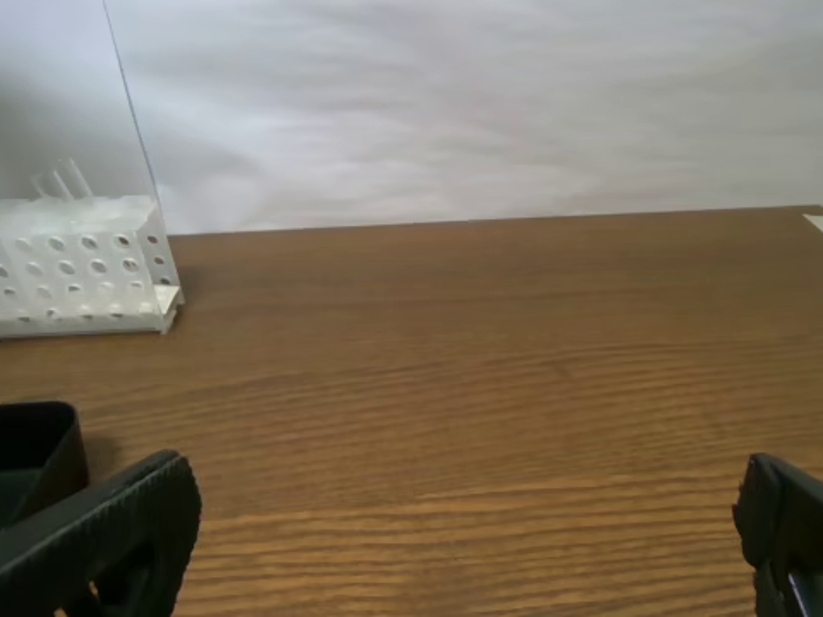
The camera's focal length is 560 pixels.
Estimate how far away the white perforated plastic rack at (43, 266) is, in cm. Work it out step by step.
Real size ≈ 10.4 cm
Opposite edges: (43, 198), (51, 334)
Apparent size = √((51 − 43)² + (334 − 198)²) = 136 px
Distance from the camera = focal length × real size / apparent size = 560 × 10.4 / 136 = 42.8 cm
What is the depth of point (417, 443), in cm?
35.0
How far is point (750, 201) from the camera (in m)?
0.693
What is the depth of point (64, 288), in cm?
42.0
